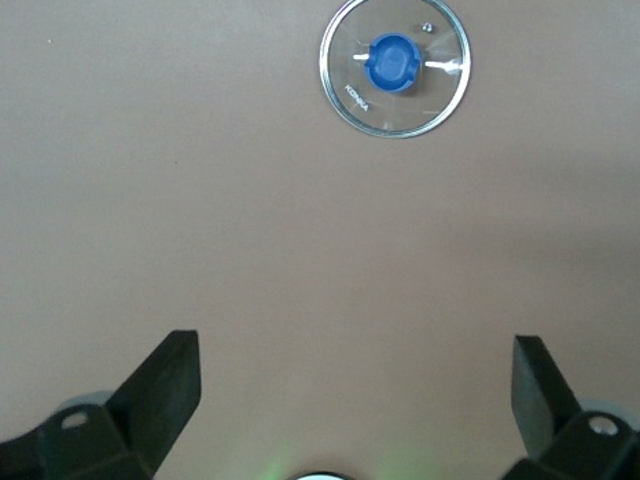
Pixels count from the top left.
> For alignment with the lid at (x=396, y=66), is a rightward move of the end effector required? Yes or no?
yes
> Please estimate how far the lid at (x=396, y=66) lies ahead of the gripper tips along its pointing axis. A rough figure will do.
About 41 centimeters along the axis.
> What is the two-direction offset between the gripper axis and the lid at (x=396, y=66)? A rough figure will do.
It's 2 centimeters right and 13 centimeters up in the gripper's frame.
